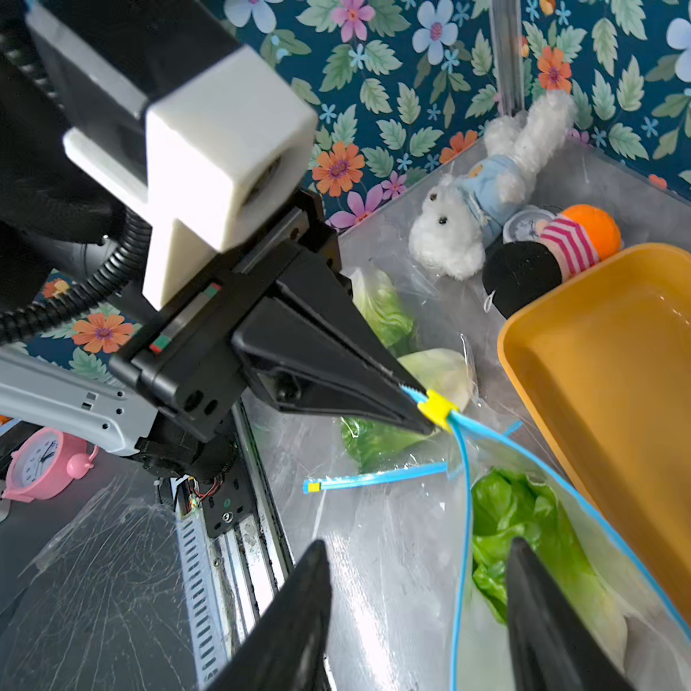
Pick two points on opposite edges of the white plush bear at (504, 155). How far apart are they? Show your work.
Physical size ~ 28.9 cm
Edge pixels: (429, 269), (547, 92)
Size in the image = sqrt((547 - 429)**2 + (269 - 92)**2) = 213 px
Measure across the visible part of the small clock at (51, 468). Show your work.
Physical size ~ 12.7 cm
Edge pixels: (12, 459), (82, 476)
Size in the image = sqrt((82 - 12)**2 + (476 - 459)**2) = 72 px
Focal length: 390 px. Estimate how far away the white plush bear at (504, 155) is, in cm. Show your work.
Depth = focal length * physical size / size in the image = 390 * 28.9 / 213 = 52.9 cm
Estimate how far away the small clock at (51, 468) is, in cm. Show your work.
Depth = focal length * physical size / size in the image = 390 * 12.7 / 72 = 68.8 cm
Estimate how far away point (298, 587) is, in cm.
7.9
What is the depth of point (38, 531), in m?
0.623
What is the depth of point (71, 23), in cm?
7.3
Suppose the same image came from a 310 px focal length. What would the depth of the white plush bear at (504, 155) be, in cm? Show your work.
Depth = focal length * physical size / size in the image = 310 * 28.9 / 213 = 42.1 cm
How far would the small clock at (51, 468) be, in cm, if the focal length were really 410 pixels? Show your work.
Depth = focal length * physical size / size in the image = 410 * 12.7 / 72 = 72.3 cm
